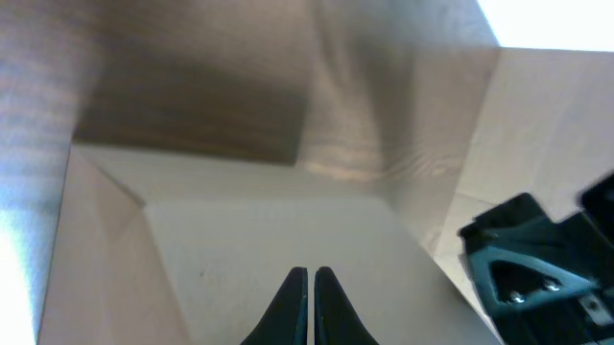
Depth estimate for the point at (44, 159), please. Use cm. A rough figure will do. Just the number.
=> 16
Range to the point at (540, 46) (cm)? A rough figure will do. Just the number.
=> 75
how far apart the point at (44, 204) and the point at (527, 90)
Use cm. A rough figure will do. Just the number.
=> 95
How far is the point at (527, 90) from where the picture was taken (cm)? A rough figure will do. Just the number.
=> 78
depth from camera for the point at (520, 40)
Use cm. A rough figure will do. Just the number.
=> 74
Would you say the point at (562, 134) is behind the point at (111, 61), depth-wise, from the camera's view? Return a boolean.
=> true
